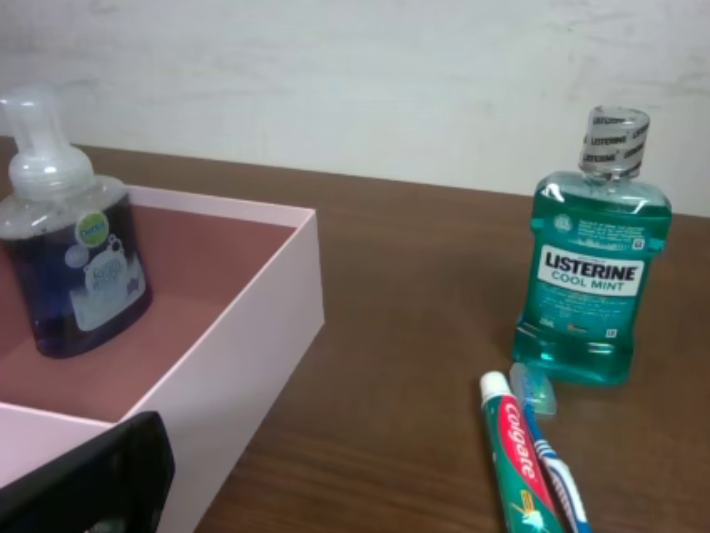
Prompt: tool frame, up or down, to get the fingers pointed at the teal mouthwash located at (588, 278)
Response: down

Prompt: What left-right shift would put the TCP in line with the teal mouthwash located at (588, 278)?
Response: right 3.6 in

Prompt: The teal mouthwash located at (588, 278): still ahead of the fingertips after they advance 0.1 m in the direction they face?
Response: yes

